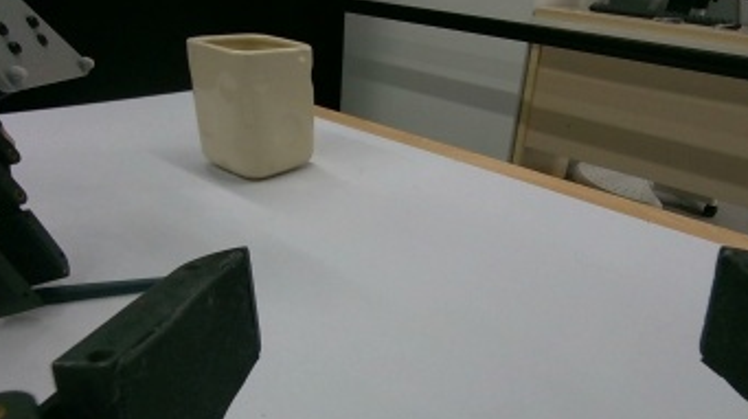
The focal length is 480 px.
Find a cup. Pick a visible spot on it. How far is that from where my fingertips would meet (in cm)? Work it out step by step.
Where the fingertips would meet: pixel (475, 262), depth ≈ 11.2 cm
Cup: pixel (248, 66), depth ≈ 36.2 cm
Ahead = object depth - fingertip depth = 36.2 - 11.2 = 25.0 cm
Right of the fingertips ≈ -15.3 cm
Down from the fingertips ≈ -13.4 cm
Total distance = √(ahead² + right² + down²) = √(25.0² + (-15.3)² + (-13.4)²) = 32.2 cm
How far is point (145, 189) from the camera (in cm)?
37.8
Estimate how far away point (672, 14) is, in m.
1.474
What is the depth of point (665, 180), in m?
1.394
